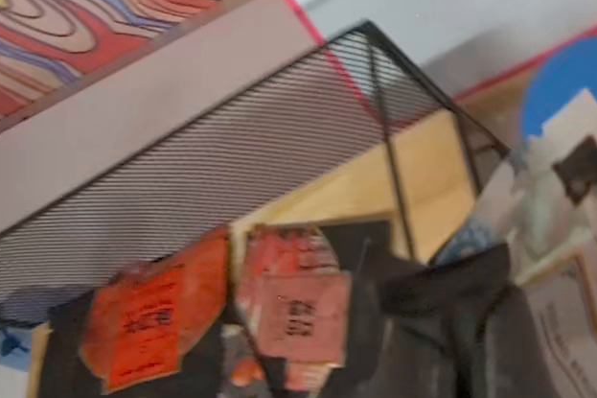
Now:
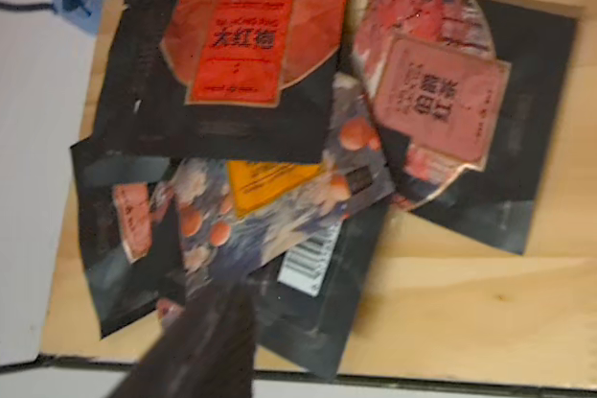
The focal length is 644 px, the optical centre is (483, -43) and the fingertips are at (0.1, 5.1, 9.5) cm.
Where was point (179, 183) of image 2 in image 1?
out of view
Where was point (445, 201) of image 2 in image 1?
out of view
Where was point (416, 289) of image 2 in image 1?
out of view
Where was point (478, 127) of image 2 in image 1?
[334, 330]
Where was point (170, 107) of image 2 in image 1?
out of view
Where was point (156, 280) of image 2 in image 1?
out of view
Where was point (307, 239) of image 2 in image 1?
out of view
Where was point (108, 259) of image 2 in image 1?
out of view
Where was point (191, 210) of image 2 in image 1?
out of view
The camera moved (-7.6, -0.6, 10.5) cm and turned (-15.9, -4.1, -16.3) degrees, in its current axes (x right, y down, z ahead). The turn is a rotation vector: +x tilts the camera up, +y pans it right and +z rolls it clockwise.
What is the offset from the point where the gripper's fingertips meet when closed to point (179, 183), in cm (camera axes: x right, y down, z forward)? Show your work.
In image 1: out of view, so can't triangulate
Estimated depth ≈ 25.7 cm
Right of the camera ≈ -12.1 cm
Down from the camera ≈ 8.4 cm
From the fingertips = (right, down, depth) - fingertips = (-12.1, 8.4, 25.7) - (0.1, 5.1, 9.5) = (-12.2, 3.3, 16.2) cm
Between the fingers? no
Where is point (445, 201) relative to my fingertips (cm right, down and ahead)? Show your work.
In image 1: out of view, so can't triangulate
Estimated depth ≈ 23.6 cm
Right of the camera ≈ -1.4 cm
Down from the camera ≈ 8.4 cm
From the fingertips = (right, down, depth) - fingertips = (-1.4, 8.4, 23.6) - (0.1, 5.1, 9.5) = (-1.5, 3.3, 14.1) cm
Between the fingers? no
